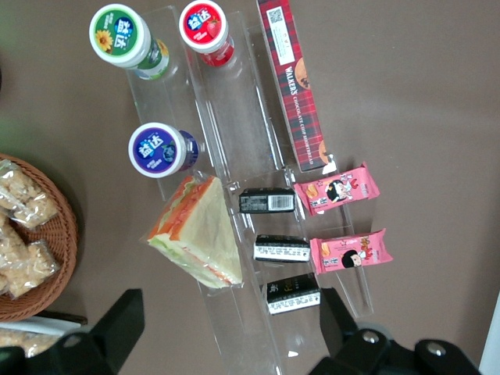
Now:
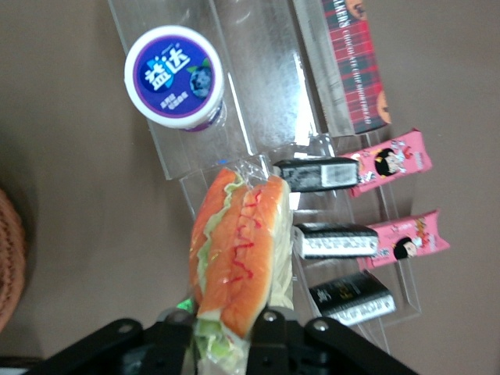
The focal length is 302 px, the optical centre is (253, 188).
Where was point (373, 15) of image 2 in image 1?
[340, 70]
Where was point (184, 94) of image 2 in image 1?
[160, 160]
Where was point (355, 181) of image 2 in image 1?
[292, 207]
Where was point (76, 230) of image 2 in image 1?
[112, 227]
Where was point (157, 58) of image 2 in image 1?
[145, 140]
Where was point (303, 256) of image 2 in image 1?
[254, 258]
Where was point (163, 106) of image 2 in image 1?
[148, 166]
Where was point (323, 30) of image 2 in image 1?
[280, 95]
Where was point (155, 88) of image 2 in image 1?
[144, 156]
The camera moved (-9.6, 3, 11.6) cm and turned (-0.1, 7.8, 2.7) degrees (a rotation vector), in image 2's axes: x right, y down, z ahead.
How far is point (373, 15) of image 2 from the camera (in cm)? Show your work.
In image 1: (340, 70)
Lens distortion: small
Corrected for the turn = (340, 70) rotated by (0.1, -7.8, -2.7) degrees = (292, 70)
Parallax in x = 292 - 373 = -81 px
Pixels from centre = 292 - 253 = 39 px
Depth = (focal length * move right - pixels from centre * move ahead) / parallax = (302 * (-9.6) - 39 * 11.6) / (-81) = (-2899.2 - 452.4) / (-81) = -3351.6 / (-81) = 41.4 cm
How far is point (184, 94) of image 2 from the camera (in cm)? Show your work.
In image 1: (160, 160)
Lens distortion: small
Corrected for the turn = (160, 160) rotated by (0.1, -7.8, -2.7) degrees = (111, 164)
Parallax in x = 111 - 184 = -73 px
Pixels from centre = 111 - 253 = -142 px
Depth = (focal length * move right - pixels from centre * move ahead) / parallax = (302 * (-9.6) - (-142) * 11.6) / (-73) = (-2899.2 - (-1647.2)) / (-73) = -1252 / (-73) = 17.2 cm
